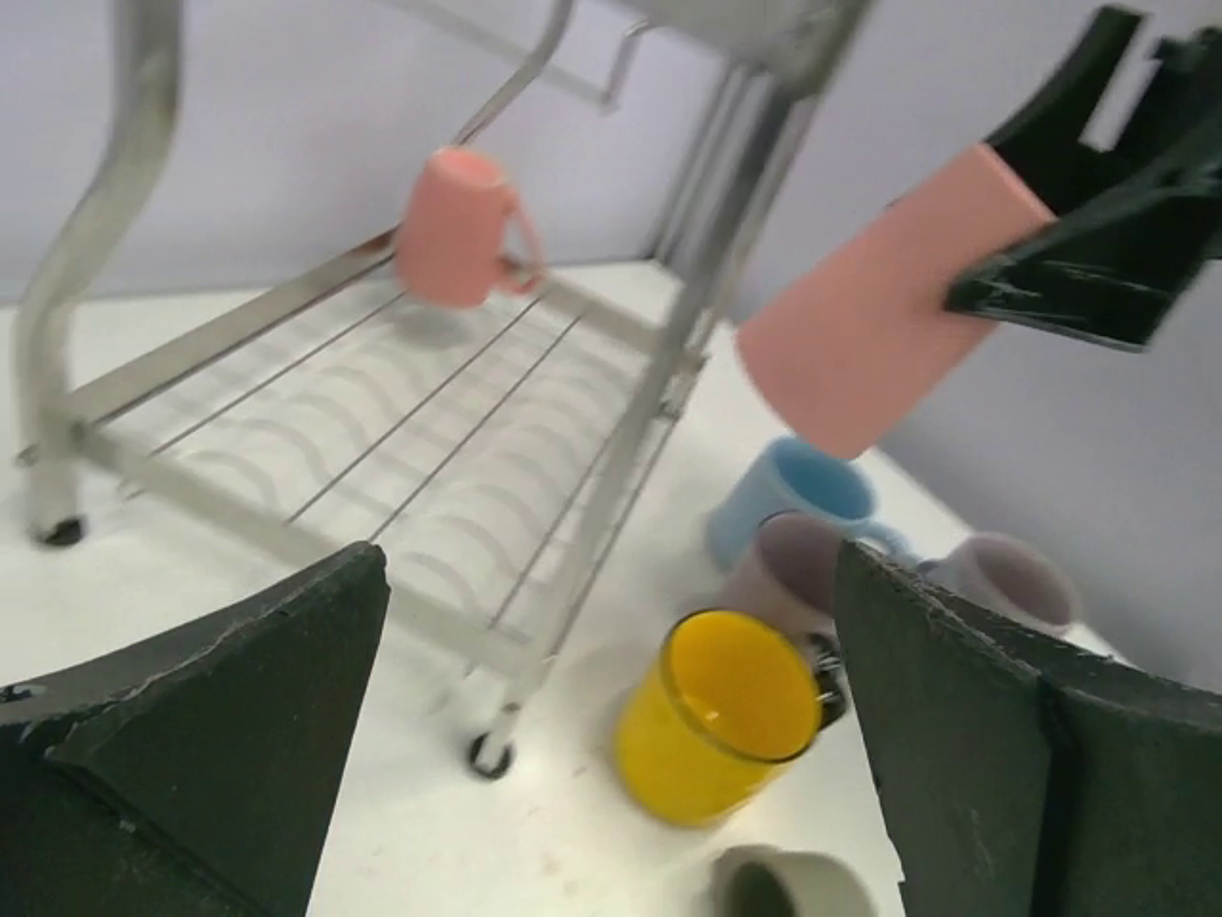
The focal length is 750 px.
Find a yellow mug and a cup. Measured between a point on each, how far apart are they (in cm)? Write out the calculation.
Yellow mug: at (728, 707), depth ≈ 43.8 cm
Cup: at (464, 201), depth ≈ 55.6 cm
Offset in the image plane ≈ 38.2 cm
Depth offset = 55.6 − 43.8 = 11.8 cm
Straight-line distance = √(offset in the image plane² + depth offset²) = √(38.2² + 11.8²) = 40.0 cm
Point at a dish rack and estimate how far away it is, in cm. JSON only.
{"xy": [337, 411], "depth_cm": 54.6}
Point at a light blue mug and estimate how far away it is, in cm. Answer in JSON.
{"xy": [787, 469], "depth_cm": 57.5}
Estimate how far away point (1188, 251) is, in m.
0.271
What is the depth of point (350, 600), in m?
0.129
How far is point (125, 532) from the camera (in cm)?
41.7
